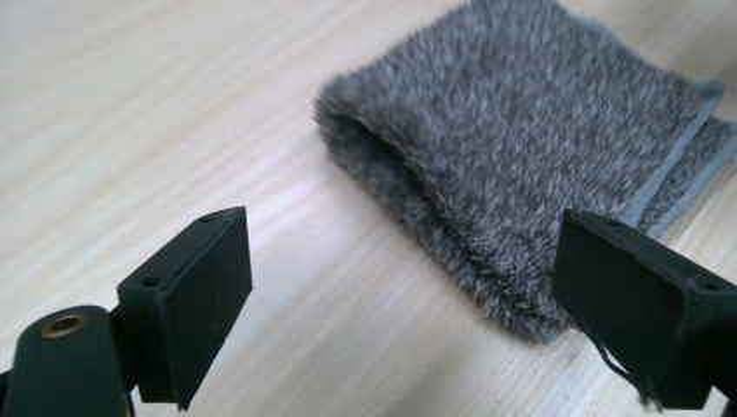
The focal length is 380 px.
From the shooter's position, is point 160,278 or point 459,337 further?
point 459,337

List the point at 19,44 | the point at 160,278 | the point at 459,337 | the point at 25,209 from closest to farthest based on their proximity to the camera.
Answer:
the point at 160,278, the point at 459,337, the point at 25,209, the point at 19,44

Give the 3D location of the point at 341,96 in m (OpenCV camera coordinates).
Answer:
(-0.011, -0.044, 0.148)

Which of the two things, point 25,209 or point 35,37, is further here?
point 35,37

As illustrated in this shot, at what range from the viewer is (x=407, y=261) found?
14.7 cm

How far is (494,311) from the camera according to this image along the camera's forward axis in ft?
0.434

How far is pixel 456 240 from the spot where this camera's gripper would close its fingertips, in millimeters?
35

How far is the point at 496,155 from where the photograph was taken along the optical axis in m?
0.145

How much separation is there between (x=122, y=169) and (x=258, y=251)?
77 millimetres

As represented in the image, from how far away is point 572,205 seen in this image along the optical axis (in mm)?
139

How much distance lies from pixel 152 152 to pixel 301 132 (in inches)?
2.71

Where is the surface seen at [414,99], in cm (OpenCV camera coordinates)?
(1.8, -4.2, 14.6)

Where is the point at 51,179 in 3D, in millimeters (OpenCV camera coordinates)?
(-139, -13, 164)

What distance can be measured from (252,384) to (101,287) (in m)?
0.070

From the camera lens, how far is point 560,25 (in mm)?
177

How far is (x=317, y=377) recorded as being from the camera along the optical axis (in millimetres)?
126

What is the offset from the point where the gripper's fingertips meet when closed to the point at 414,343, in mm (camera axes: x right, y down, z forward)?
(7, 40, 19)

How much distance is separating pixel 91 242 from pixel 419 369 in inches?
5.38

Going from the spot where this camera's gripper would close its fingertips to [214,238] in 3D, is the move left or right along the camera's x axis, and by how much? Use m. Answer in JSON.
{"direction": "left", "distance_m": 0.042}

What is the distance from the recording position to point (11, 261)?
145 mm

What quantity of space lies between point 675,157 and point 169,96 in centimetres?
23.3

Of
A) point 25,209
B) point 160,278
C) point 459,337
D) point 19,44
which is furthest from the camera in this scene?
point 19,44

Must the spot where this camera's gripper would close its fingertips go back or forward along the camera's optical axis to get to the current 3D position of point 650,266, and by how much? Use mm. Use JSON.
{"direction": "back", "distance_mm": 45}

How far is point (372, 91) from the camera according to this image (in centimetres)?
14.6

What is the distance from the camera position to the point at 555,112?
158mm

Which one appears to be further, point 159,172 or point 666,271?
point 159,172
